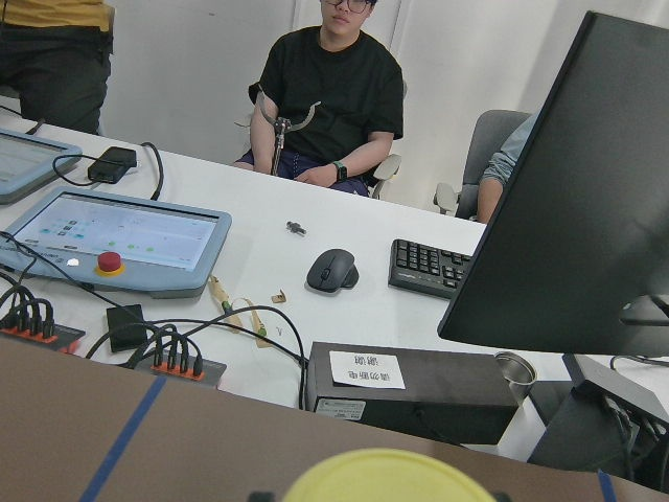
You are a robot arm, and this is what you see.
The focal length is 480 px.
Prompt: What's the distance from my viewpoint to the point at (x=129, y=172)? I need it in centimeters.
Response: Looks like 95.8 centimeters.

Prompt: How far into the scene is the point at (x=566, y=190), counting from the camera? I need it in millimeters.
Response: I'd say 394 millimeters.

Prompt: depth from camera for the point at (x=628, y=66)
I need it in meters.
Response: It's about 0.337 meters away.

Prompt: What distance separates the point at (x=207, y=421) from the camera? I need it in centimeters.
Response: Around 40.2 centimeters.

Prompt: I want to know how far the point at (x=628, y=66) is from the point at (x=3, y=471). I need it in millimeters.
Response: Close to 523 millimeters.

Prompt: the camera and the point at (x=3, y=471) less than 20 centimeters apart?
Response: no

